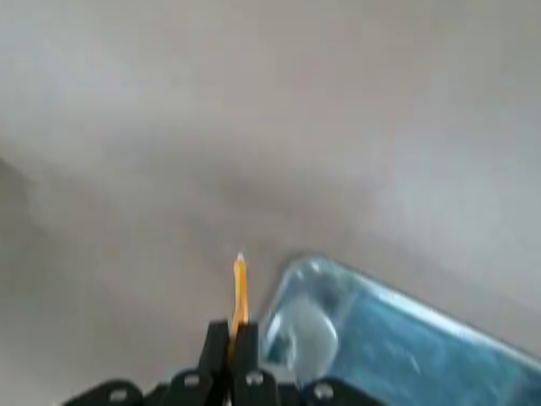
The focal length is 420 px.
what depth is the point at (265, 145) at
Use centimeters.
Looks like 39.4 cm.
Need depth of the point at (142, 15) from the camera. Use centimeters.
Looks like 41.6 cm.
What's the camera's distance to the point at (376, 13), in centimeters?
Its depth is about 37.2 cm.
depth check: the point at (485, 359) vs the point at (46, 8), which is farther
That's the point at (46, 8).
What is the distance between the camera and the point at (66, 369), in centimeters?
44.2 cm.
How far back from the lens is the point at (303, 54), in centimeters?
Maybe 38.6 cm.
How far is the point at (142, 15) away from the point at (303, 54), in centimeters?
Best guess: 17.3 cm.
